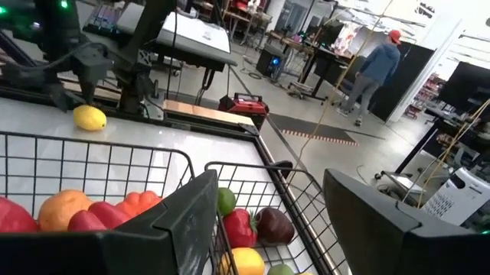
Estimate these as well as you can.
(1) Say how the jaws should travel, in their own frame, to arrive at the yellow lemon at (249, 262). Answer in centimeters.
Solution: 1.1 to the left, 24.8 down and 18.6 forward
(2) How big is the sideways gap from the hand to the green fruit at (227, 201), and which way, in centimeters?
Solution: 4.9 to the left
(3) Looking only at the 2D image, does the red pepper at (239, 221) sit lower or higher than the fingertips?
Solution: Lower.
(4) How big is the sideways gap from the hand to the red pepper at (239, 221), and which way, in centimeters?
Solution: 2.7 to the left
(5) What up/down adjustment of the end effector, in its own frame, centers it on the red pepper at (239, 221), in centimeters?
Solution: 21.9 down
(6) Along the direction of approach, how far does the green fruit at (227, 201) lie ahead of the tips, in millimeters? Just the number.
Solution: 270
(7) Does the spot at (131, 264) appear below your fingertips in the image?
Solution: Yes.
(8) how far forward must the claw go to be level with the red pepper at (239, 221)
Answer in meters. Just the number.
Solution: 0.243
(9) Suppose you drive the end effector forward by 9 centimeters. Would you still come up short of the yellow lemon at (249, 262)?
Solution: Yes.
